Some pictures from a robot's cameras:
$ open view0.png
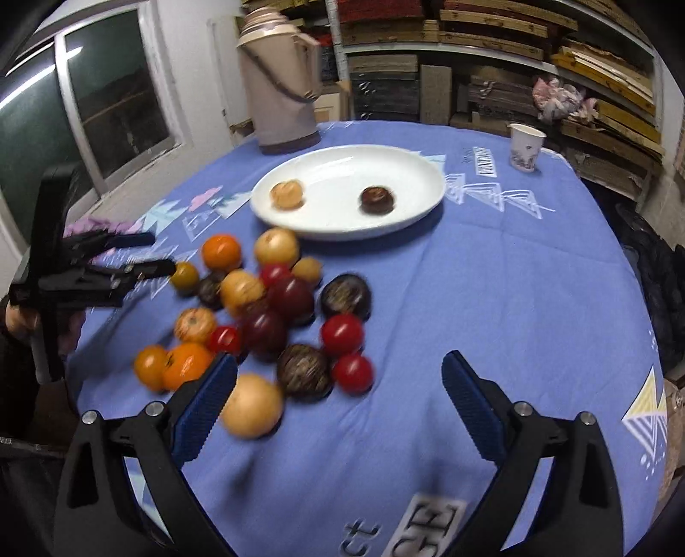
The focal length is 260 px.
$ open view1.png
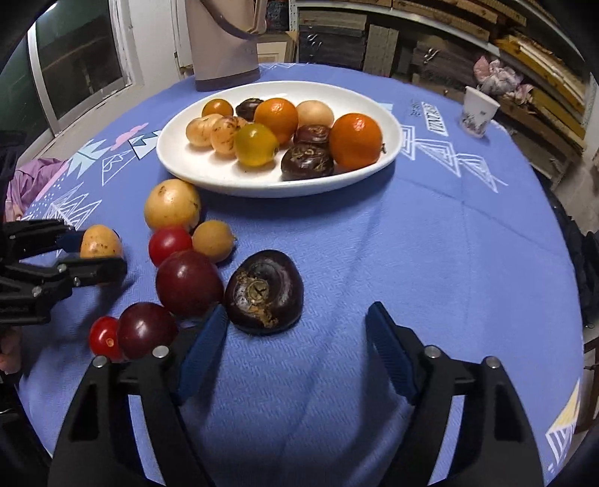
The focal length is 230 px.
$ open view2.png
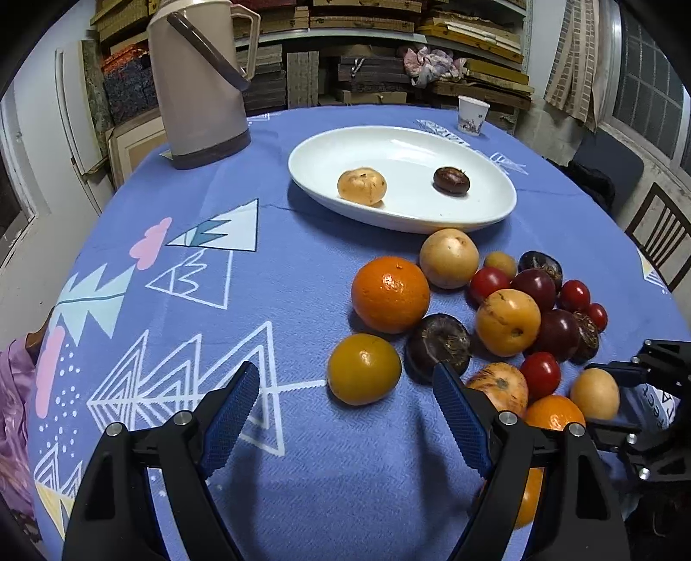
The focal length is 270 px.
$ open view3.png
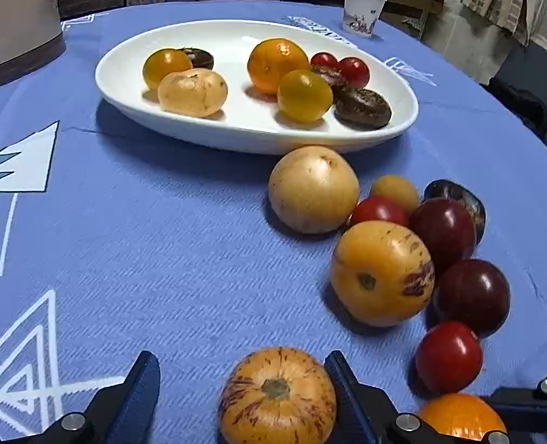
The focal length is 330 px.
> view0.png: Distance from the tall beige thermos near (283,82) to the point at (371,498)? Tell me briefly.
63.9cm or so.
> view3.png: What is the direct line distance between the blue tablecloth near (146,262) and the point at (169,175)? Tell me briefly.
Straight line: 6.3cm.
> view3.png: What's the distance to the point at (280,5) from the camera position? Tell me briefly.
Estimated at 58.3cm.
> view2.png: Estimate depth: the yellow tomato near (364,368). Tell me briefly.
12.3cm or so.
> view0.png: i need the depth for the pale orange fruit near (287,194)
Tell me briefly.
Roughly 31.8cm.
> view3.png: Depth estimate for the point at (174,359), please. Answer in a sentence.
The depth is 11.6cm.
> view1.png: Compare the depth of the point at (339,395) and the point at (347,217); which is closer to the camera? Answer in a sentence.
The point at (339,395) sits closer.
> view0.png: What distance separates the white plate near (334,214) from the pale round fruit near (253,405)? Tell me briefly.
Around 23.7cm, point to point.
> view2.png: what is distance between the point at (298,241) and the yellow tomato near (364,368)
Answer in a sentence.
The distance is about 14.1cm.
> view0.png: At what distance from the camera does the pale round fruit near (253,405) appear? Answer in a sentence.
It's 14.5cm away.
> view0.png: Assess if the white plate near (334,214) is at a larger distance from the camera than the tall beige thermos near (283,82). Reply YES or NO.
NO
